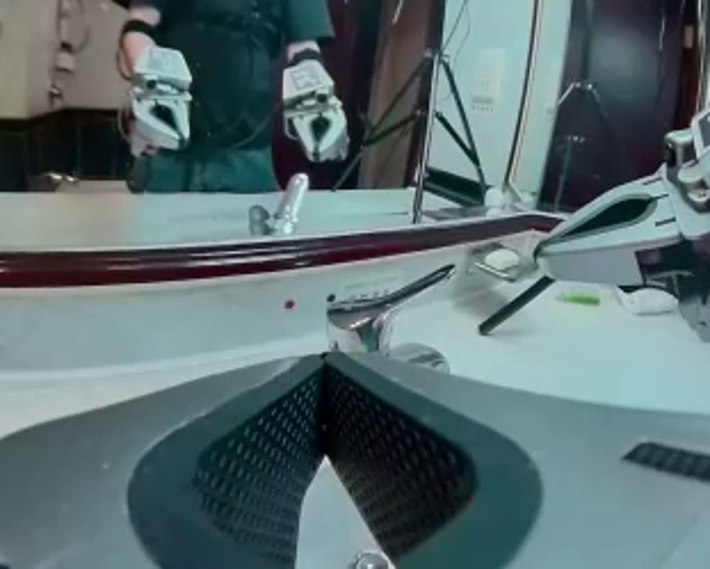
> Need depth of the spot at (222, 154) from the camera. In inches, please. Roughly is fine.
31 inches
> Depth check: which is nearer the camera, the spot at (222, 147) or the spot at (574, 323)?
the spot at (574, 323)
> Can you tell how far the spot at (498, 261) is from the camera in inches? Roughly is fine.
20 inches
